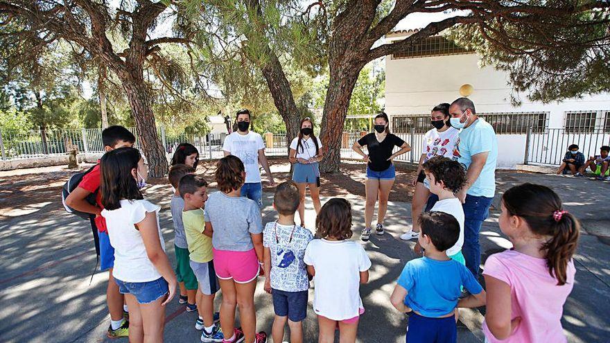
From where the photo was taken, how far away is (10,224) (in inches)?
220

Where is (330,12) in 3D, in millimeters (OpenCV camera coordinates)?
(841, -5156, 9609)

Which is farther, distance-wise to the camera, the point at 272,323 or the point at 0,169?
the point at 0,169

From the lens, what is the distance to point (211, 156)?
57.1ft

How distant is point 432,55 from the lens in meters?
14.0

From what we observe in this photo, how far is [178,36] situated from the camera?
402 inches

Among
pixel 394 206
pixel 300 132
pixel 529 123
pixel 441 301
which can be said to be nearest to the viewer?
pixel 441 301

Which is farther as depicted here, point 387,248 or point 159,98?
point 159,98

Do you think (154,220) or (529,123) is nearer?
(154,220)

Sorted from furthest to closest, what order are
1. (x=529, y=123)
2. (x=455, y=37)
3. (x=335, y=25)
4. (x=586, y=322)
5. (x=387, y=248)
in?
(x=529, y=123), (x=455, y=37), (x=335, y=25), (x=387, y=248), (x=586, y=322)

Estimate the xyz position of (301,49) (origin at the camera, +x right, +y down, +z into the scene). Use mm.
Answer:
(-40, -1265, 3082)

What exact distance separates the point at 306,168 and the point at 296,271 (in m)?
2.69

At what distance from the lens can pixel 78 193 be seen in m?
2.16

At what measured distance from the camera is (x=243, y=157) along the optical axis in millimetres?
4020

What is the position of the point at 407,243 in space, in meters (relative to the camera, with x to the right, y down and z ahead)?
(1.44, 1.01, 4.15)

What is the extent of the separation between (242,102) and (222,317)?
11.8 meters

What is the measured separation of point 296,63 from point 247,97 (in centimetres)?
926

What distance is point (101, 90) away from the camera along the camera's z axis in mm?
12547

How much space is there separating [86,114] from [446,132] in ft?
112

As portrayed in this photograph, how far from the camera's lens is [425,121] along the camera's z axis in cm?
1457

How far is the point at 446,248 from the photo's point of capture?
1.69 meters

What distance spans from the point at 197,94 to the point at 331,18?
6886 mm

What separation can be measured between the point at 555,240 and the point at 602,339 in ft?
6.26
